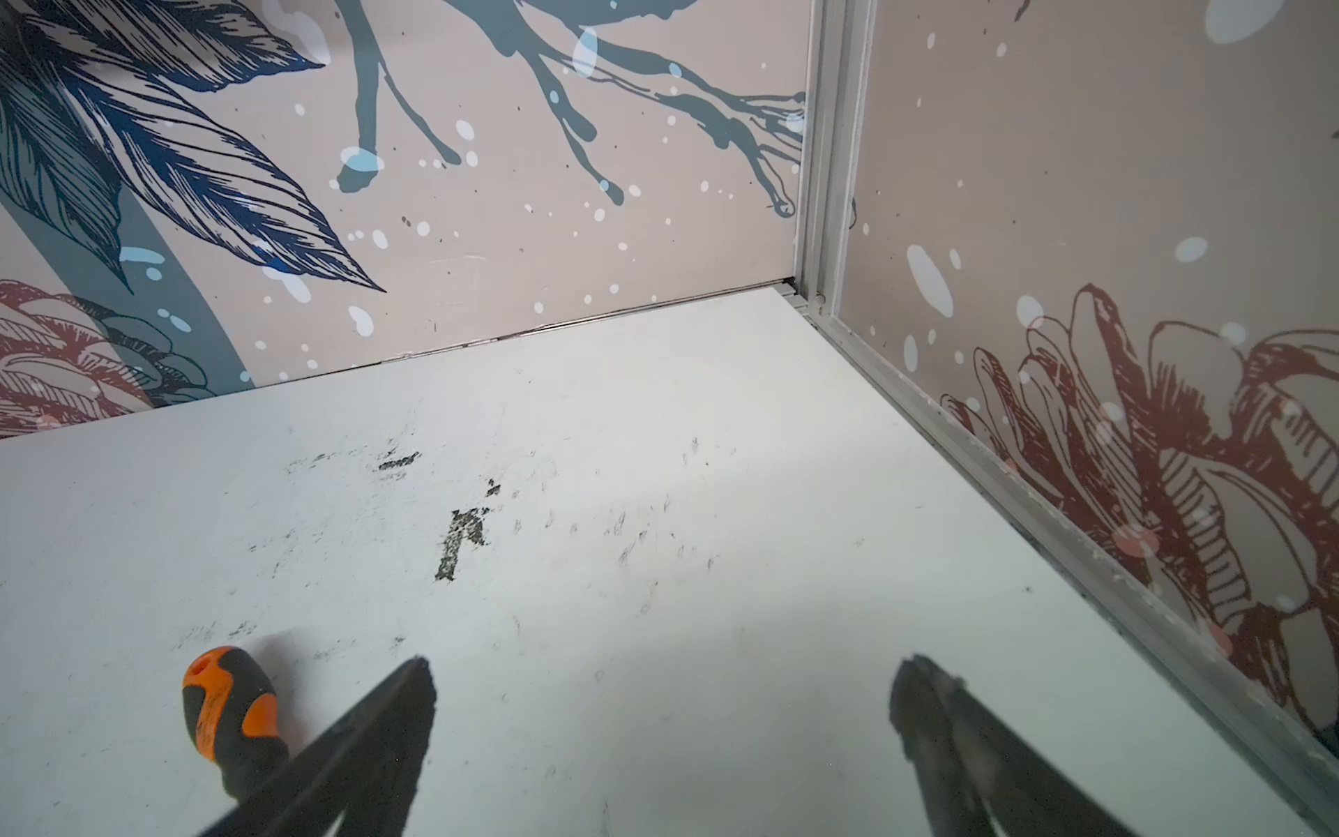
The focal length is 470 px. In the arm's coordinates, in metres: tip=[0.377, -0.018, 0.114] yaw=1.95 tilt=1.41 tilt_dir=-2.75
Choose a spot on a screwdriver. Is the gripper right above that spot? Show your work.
Screwdriver: at (230, 702)
Spot straight below the gripper: below the image
Gap right in the image ≈ -0.174 m
Gap up in the image ≈ 0.039 m
Image right, in the arm's axes = (cos(yaw), sin(yaw)) = (cos(1.95), sin(1.95)) = (-0.370, 0.929)
Image up, in the arm's axes = (-sin(yaw), cos(yaw)) = (-0.929, -0.370)
Move = gap right * image right + gap up * image up = -0.174 * (-0.370, 0.929) + 0.039 * (-0.929, -0.370) = (0.028, -0.176) m
Target = tip + move = (0.377, -0.018) + (0.028, -0.176) = (0.405, -0.194) m
Distance to move = sqrt(0.028^2 + (-0.176)^2) = 0.178 m
Lined up (within 0.02 m)? 0.178 >= 0.02, so no
